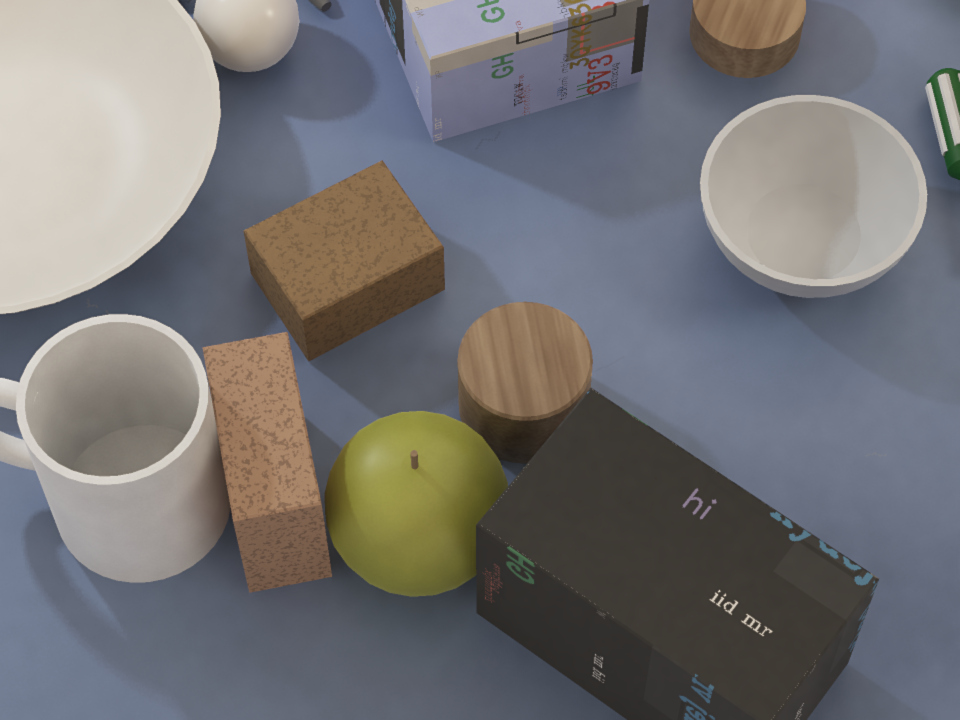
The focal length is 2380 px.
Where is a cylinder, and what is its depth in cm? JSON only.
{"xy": [521, 376], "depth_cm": 86.9}
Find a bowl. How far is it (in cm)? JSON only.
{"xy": [812, 195], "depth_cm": 94.6}
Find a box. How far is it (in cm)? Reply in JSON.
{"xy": [664, 579], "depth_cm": 78.6}
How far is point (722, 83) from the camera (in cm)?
97.6
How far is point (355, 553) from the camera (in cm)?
83.4
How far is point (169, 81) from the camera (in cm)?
95.6
